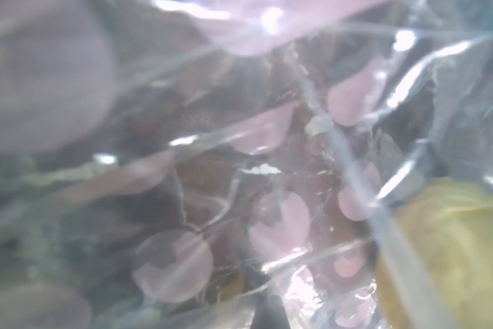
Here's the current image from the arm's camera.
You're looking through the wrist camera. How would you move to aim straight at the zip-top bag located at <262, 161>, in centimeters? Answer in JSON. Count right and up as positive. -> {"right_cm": -0.3, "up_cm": 6.0}
